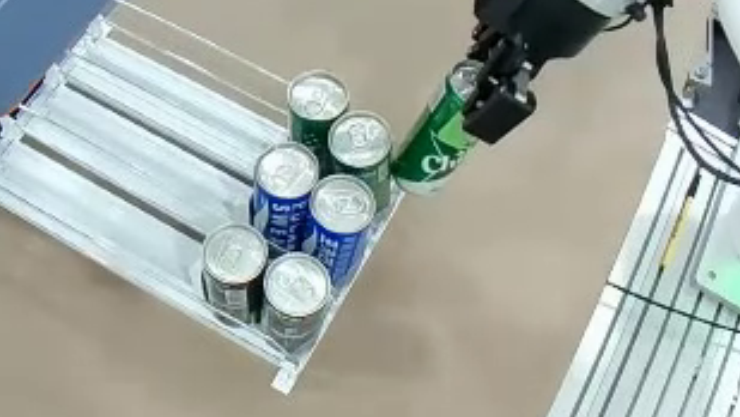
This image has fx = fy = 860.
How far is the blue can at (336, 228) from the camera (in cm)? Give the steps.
Physical span ≈ 4.5 cm
Edge pixels: (309, 220), (364, 237)
Span in the image = √((364 - 309)² + (237 - 220)²) = 58 px
Depth = focal length × physical span / span in the image = 860 × 4.5 / 58 = 66.7 cm
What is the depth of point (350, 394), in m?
0.76
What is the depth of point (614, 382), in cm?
92.2
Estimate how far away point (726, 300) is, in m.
0.96
